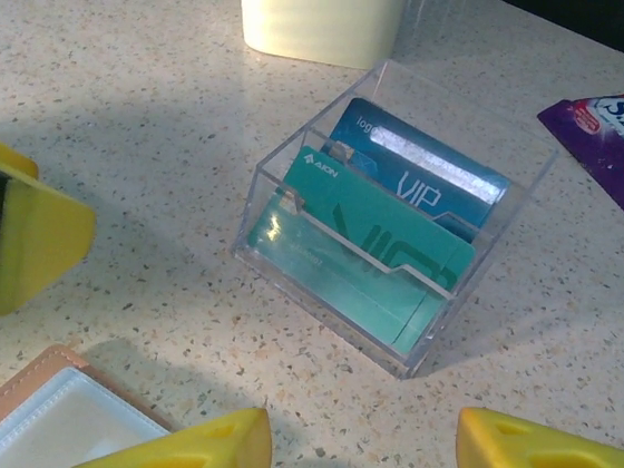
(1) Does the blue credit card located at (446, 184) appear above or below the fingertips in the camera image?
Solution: above
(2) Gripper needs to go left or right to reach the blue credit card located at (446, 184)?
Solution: right
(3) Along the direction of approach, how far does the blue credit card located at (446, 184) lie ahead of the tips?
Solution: roughly 12.9 cm
